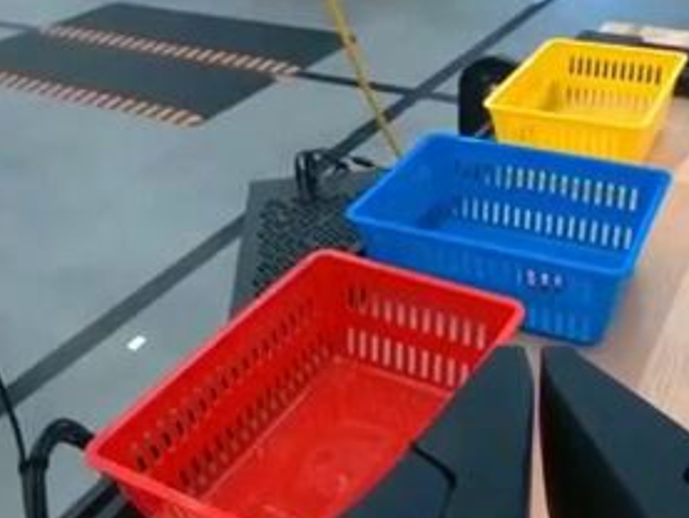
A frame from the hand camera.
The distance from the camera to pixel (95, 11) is 408.4 cm.
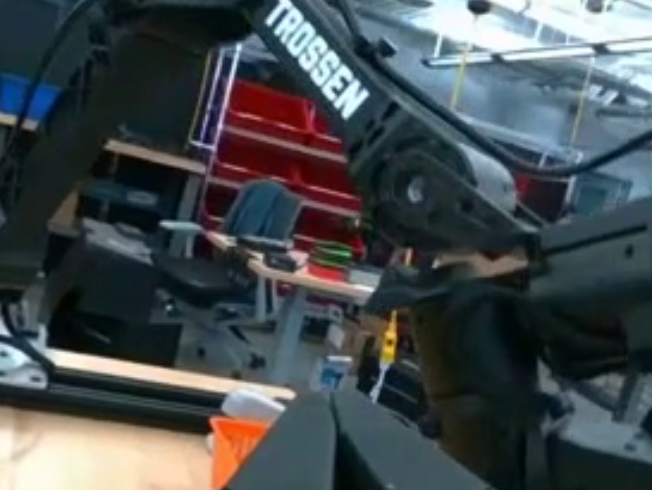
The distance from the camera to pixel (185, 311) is 354.9 cm.
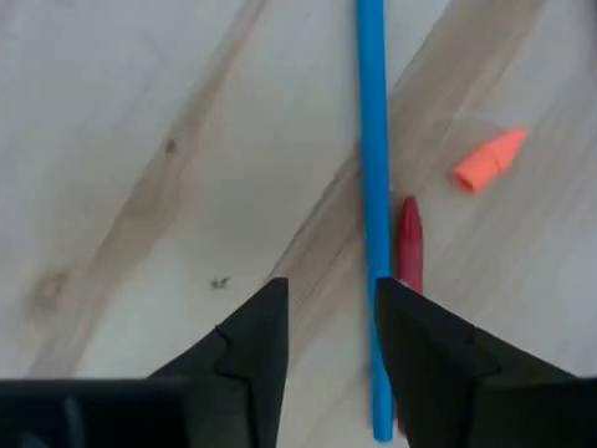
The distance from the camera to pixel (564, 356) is 15.3 cm.
